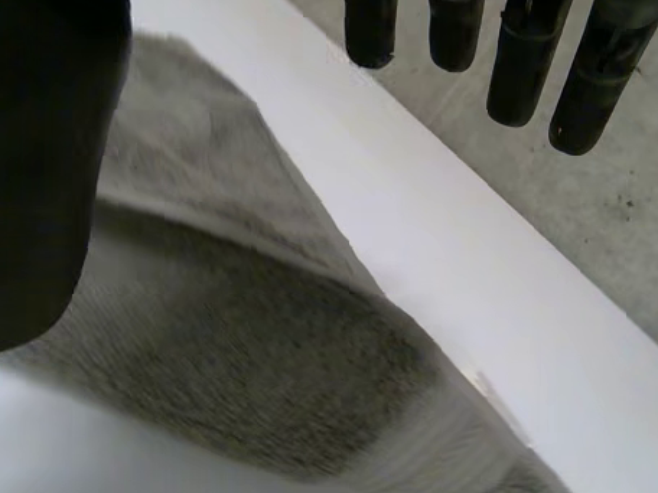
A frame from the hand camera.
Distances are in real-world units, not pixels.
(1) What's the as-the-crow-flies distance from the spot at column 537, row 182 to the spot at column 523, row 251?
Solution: 9.6 cm
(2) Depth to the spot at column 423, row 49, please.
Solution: 61.2 cm
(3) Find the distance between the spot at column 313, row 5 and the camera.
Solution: 68.5 cm
